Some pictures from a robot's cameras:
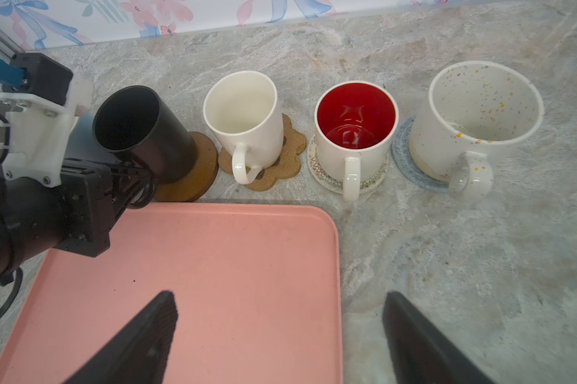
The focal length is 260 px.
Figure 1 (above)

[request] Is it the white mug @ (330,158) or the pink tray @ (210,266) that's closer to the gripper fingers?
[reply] white mug
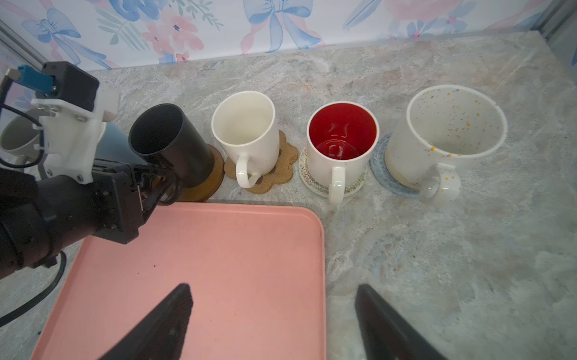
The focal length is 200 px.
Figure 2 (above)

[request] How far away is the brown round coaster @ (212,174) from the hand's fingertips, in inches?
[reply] 11
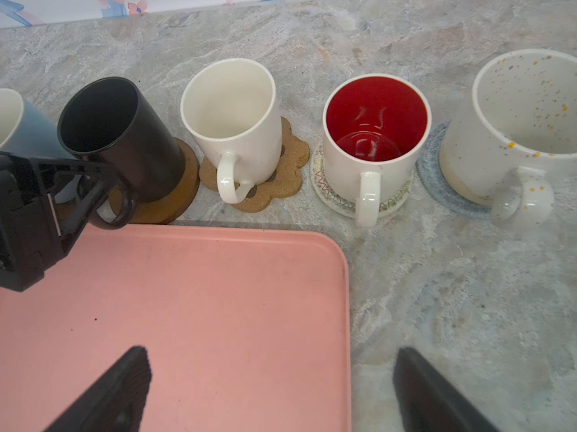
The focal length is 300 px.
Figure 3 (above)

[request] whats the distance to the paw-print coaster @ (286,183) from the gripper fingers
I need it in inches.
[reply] 9
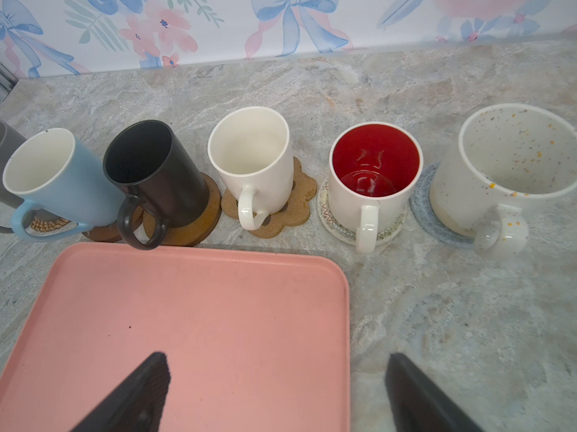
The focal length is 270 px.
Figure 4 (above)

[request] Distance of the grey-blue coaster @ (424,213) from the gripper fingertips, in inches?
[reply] 11
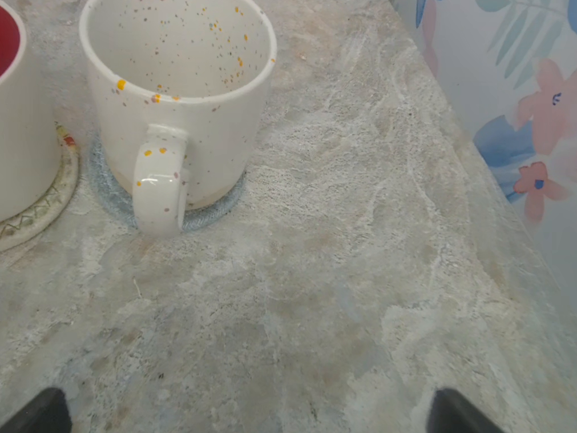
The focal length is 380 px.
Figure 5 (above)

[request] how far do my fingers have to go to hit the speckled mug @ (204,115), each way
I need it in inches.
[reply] left 1, up 2, forward 4
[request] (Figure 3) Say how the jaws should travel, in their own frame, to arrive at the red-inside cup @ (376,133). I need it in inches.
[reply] right 4, up 0, forward 9
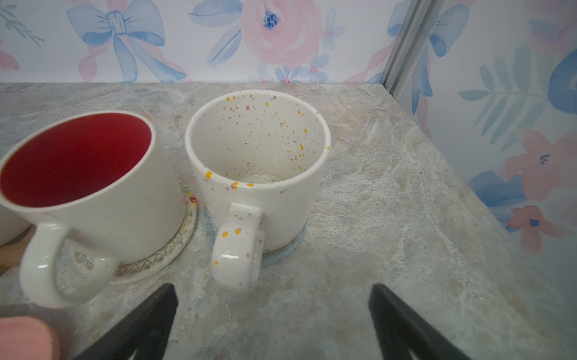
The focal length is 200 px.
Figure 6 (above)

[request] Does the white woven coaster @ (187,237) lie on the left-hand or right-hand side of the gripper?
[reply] left
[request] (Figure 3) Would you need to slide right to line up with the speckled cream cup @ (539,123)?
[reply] yes
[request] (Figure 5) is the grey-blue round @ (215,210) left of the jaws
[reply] yes
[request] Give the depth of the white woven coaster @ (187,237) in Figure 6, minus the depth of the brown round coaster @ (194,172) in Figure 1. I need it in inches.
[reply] -7
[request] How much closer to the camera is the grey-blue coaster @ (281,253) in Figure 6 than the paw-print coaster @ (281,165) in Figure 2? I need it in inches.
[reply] 6
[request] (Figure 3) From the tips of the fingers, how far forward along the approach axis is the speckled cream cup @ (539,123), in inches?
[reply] 8
